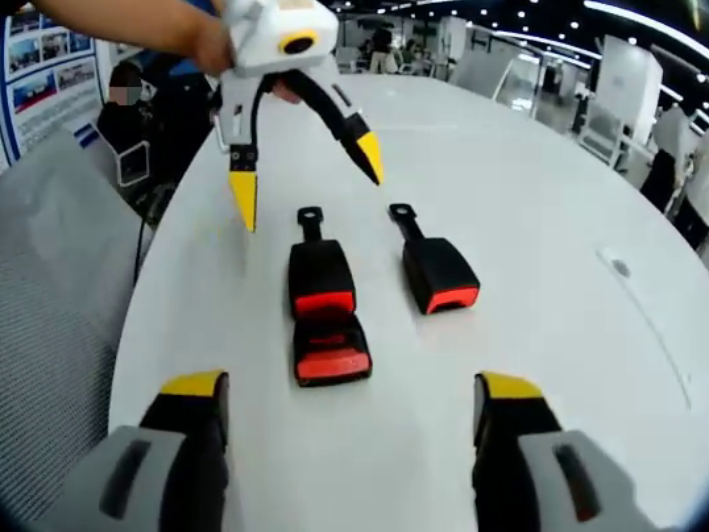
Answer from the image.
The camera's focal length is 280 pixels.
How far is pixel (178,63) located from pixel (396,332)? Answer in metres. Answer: Roughly 1.009 metres in a straight line.
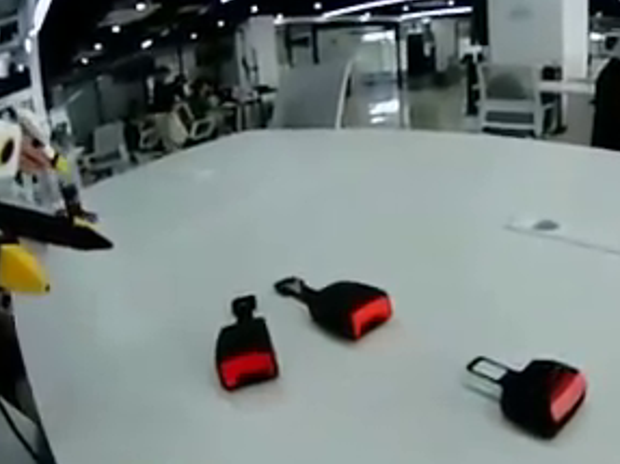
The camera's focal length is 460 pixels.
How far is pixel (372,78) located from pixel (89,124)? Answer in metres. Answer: Roughly 4.046 metres in a straight line.
